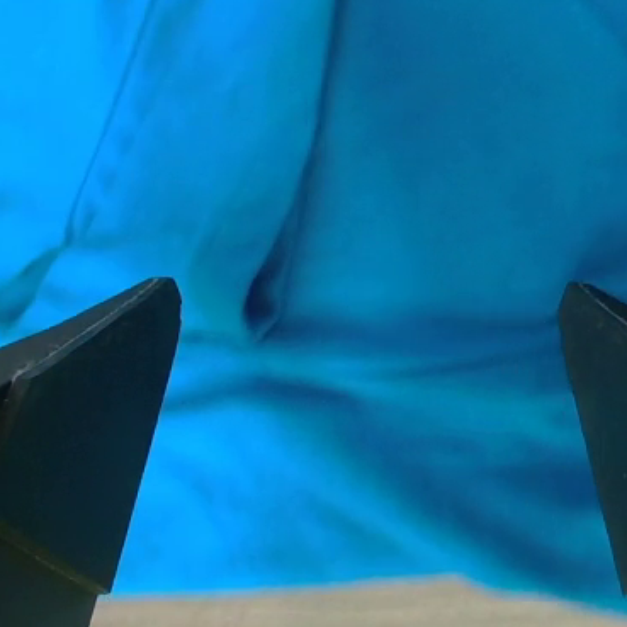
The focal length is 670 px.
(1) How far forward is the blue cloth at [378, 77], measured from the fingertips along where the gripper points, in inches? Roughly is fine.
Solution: 2
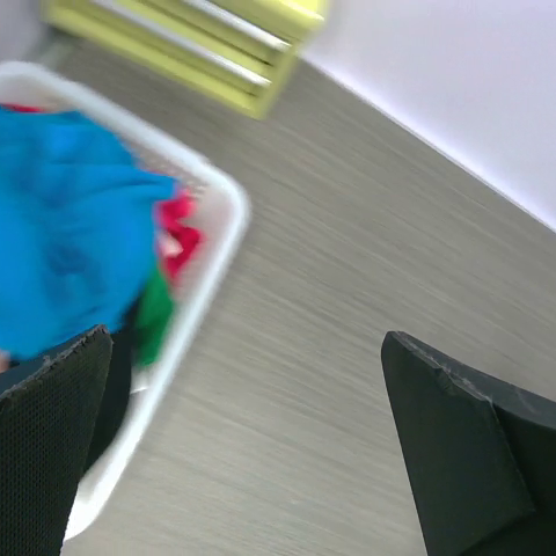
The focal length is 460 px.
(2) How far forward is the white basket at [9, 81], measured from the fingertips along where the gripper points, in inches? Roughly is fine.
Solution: 12
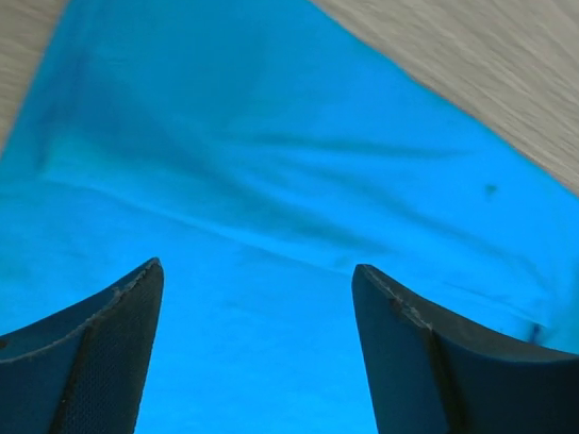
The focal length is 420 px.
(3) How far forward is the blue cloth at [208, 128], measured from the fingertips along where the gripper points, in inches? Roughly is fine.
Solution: 3
